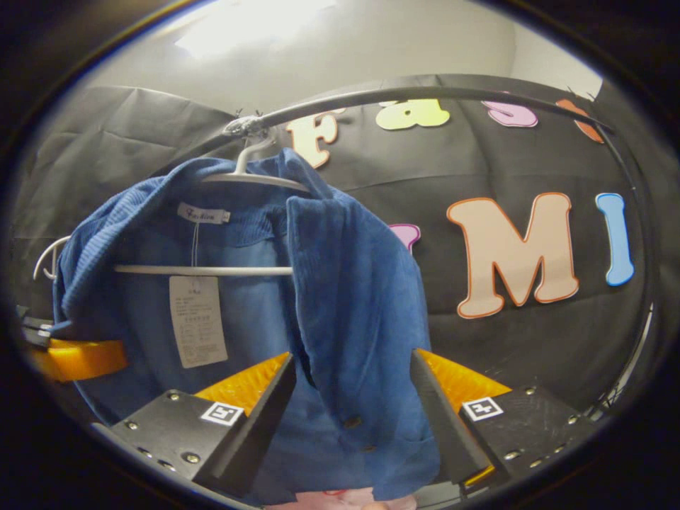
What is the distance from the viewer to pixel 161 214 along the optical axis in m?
0.150

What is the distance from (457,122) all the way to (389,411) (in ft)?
2.609

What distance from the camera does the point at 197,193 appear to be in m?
0.177

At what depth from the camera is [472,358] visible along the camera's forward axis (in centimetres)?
41.6

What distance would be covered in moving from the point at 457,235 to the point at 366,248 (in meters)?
0.341

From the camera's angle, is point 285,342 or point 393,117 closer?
point 285,342

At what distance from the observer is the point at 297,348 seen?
0.194 meters

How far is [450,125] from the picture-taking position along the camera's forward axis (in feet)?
1.693

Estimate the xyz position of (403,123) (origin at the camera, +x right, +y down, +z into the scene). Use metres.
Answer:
(0.193, -0.472, 0.582)

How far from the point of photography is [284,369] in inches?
4.65

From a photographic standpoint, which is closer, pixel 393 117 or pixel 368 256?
pixel 368 256

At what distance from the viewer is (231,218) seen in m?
0.199

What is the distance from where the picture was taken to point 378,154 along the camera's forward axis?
59.4cm

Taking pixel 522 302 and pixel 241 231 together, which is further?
pixel 522 302

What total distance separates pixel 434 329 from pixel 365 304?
354 mm

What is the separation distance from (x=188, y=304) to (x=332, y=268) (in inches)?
5.16

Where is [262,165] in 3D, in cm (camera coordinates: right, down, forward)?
(-8.7, -11.3, 22.4)
